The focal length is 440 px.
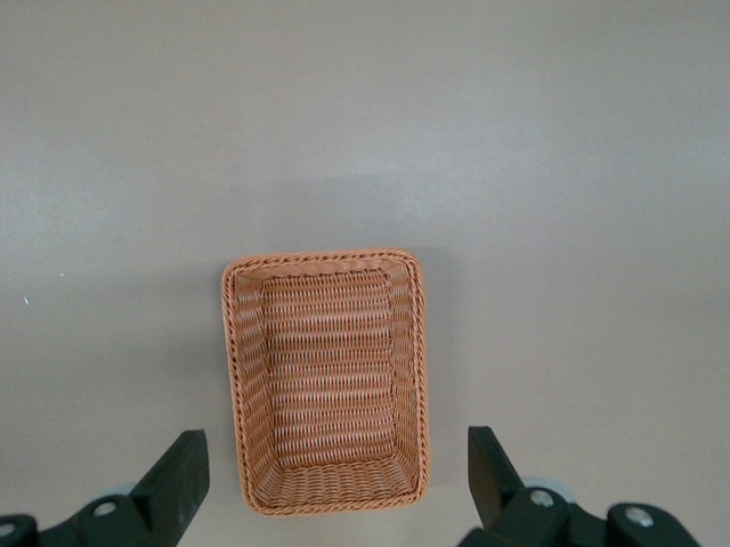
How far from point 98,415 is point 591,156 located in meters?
0.760

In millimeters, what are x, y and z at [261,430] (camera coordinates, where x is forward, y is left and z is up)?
(594, 143, -209)

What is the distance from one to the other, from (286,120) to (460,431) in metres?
0.489

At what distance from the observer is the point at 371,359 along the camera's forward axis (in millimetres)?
609

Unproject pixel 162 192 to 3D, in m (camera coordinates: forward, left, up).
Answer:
(0.575, 0.269, 0.109)

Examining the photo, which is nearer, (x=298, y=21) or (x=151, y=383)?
(x=298, y=21)

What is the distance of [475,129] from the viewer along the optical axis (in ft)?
1.887

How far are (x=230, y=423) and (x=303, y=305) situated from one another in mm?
198

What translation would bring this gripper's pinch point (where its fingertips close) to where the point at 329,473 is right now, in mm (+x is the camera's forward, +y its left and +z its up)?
(454, 44, -219)

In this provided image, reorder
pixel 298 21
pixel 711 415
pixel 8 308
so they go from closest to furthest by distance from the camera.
pixel 298 21 < pixel 8 308 < pixel 711 415

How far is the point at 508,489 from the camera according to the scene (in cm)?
11.3

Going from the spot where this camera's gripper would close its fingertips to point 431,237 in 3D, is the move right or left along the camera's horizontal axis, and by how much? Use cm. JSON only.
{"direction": "right", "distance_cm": 9.6}

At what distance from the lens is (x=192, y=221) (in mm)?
581

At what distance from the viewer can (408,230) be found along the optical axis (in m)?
0.590

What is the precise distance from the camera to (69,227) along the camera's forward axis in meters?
0.577

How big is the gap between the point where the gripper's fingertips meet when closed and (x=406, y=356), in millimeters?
416

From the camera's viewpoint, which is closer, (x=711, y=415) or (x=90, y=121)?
(x=90, y=121)

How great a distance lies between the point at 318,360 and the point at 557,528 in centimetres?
52.9

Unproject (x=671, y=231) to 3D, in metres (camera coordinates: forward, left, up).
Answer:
(0.599, -0.416, 0.060)

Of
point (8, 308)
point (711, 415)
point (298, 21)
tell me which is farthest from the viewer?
point (711, 415)

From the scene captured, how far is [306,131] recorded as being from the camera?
1.870ft

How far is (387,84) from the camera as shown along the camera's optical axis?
56.5 centimetres

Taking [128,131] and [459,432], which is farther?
[459,432]

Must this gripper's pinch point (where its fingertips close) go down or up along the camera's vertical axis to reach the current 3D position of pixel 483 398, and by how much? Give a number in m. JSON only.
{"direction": "down", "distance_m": 0.115}

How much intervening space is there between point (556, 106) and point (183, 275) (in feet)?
1.776

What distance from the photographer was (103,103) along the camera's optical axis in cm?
55.9

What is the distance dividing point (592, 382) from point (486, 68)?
1.493ft
